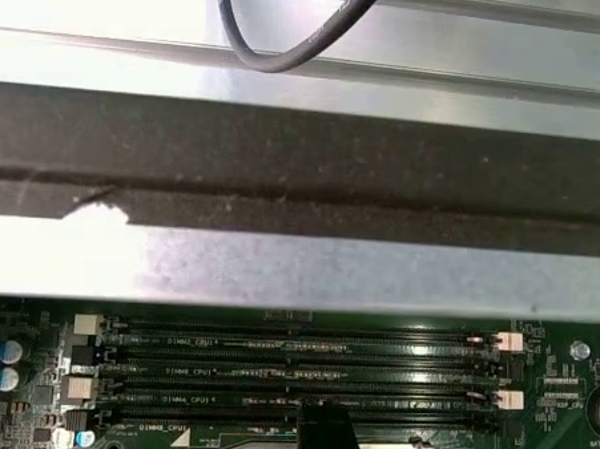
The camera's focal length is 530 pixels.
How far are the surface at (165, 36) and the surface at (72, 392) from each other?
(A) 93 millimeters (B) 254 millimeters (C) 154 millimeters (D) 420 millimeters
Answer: C
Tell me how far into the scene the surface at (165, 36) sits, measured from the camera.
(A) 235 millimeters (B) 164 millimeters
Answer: A
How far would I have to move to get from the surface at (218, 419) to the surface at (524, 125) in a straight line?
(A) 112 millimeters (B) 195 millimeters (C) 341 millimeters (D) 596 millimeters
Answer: B
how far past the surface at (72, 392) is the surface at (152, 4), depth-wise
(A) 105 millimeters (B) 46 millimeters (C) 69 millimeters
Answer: C
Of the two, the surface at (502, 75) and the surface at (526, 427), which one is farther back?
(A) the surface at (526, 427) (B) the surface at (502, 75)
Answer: B
